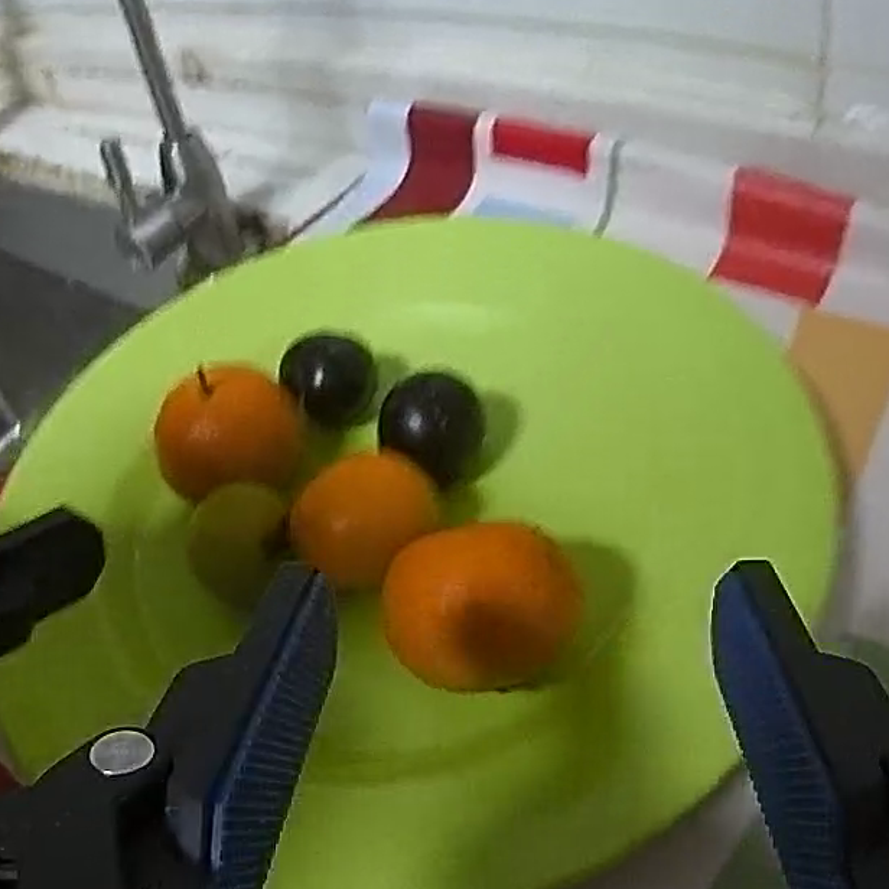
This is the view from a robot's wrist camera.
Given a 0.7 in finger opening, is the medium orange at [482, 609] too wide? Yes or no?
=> Yes.
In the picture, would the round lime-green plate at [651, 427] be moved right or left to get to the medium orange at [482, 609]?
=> Left.
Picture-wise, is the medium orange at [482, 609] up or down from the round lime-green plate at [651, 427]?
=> Down.
